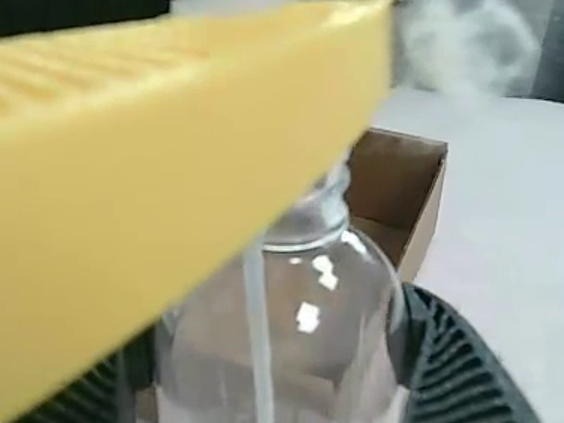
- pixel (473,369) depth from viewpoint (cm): 10.3
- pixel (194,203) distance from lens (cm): 6.1
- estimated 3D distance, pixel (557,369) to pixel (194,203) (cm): 24.5
